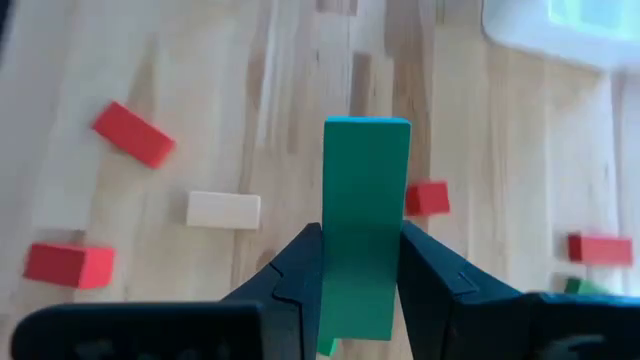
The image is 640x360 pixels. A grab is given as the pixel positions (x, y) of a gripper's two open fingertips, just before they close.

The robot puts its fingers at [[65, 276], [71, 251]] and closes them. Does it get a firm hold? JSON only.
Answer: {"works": false, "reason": "too_narrow"}

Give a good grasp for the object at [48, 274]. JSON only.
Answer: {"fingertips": [[61, 296], [74, 232]]}

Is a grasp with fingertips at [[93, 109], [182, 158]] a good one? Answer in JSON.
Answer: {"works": true}

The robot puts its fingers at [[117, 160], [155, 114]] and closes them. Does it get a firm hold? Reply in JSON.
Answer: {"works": true}

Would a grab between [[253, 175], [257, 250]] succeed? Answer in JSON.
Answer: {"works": true}

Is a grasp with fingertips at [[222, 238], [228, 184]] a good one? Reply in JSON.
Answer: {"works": true}

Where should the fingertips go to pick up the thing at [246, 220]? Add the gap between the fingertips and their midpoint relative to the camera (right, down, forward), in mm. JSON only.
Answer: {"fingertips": [[222, 240], [228, 182]], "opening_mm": 52, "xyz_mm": [-91, 27, 291]}

